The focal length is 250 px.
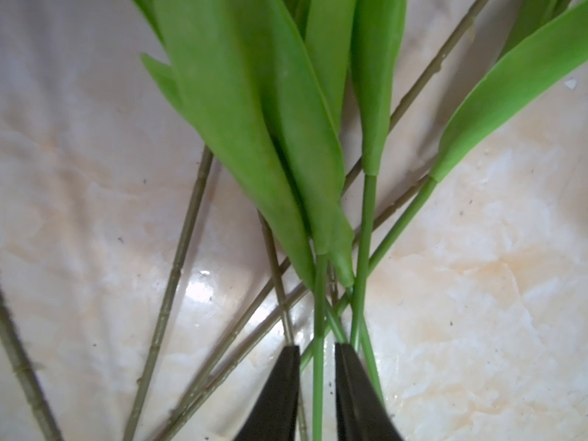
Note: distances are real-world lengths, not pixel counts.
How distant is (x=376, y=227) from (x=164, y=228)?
3.90 inches

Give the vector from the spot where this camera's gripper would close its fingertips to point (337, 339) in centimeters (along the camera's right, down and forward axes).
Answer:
(1.5, 0.9, 3.4)

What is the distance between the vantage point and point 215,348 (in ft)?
0.422

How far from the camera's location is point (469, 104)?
0.094m

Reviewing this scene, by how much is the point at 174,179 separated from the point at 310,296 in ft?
0.267

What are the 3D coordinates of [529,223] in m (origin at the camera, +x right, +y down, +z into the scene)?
(0.134, 0.002, 0.130)

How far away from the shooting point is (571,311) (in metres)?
0.145

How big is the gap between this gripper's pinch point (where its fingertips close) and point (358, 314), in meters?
0.036

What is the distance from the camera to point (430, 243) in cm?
12.7

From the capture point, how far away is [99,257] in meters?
0.116

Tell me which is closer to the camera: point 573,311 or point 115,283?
point 115,283

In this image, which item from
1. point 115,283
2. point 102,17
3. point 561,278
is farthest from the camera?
point 561,278

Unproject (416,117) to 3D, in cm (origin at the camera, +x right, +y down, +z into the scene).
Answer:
(5.9, -4.6, 11.3)

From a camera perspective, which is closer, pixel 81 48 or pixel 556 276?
pixel 81 48

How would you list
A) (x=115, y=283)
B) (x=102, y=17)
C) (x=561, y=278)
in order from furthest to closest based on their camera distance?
(x=561, y=278) > (x=115, y=283) > (x=102, y=17)

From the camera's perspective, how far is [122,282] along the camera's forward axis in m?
0.119

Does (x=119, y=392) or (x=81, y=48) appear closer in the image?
(x=81, y=48)

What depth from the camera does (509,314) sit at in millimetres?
141

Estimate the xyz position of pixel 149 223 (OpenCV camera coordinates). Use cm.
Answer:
(-6.3, 0.1, 11.4)

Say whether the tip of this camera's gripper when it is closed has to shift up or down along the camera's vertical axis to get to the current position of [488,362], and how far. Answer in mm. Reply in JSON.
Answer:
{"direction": "down", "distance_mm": 35}

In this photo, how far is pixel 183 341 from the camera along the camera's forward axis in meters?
0.127

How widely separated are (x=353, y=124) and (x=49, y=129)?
0.123m

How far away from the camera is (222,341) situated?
12.8cm

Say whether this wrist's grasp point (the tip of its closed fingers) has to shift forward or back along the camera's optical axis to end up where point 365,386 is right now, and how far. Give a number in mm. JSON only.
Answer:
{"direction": "back", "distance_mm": 24}

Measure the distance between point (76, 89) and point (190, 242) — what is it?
2.72 inches

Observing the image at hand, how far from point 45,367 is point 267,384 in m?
0.117

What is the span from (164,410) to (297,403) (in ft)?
0.291
